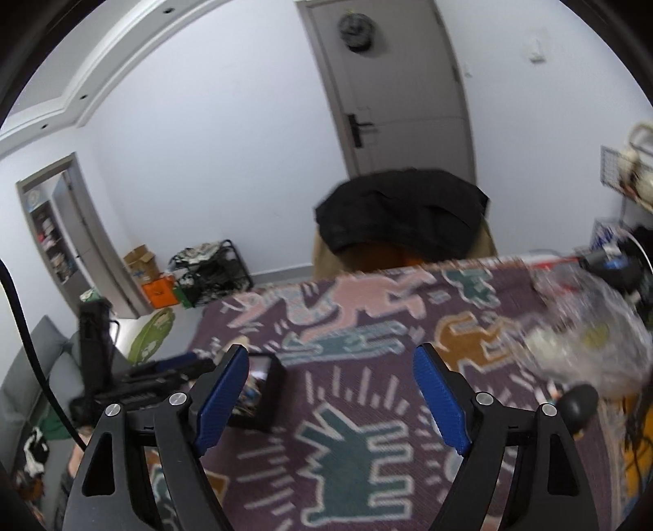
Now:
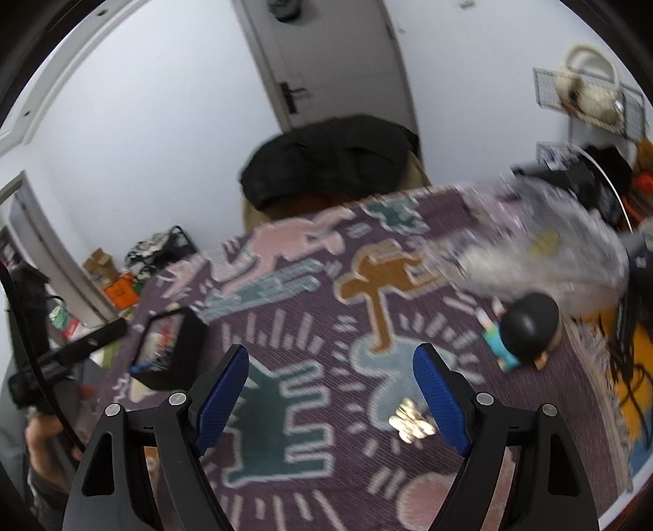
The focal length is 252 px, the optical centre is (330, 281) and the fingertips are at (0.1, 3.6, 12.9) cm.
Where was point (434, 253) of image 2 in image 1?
[505, 331]
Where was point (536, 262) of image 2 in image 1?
[587, 352]
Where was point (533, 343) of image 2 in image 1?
[575, 422]
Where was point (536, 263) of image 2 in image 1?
[587, 354]
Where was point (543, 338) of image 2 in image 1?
[583, 420]
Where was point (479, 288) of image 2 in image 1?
[540, 370]
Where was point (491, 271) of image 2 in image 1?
[551, 355]
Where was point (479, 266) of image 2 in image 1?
[541, 349]
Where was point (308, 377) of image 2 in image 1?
[394, 435]
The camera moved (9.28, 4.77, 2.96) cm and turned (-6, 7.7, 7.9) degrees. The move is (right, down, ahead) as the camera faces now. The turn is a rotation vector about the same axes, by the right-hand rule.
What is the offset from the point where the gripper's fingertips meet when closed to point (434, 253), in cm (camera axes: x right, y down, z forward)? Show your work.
Same point in image 1: (505, 331)
Lens distortion: too large to triangulate
Depth ≈ 30.6 cm
Right of the camera ≈ 13.4 cm
Down from the camera ≈ -3.6 cm
From the fingertips = (right, down, depth) − fingertips = (13.4, -3.6, 30.6) − (0.1, 3.6, 12.9) = (13.3, -7.2, 17.7) cm
Would closing now pinch that exact spot? no
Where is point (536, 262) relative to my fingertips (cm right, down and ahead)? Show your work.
Same point in image 1: (587, 352)
Lens distortion: too large to triangulate
Depth ≈ 20.1 cm
Right of the camera ≈ 22.0 cm
Down from the camera ≈ -2.1 cm
From the fingertips = (right, down, depth) − fingertips = (22.0, -2.1, 20.1) − (0.1, 3.6, 12.9) = (21.9, -5.7, 7.2) cm
Would closing now pinch that exact spot? no
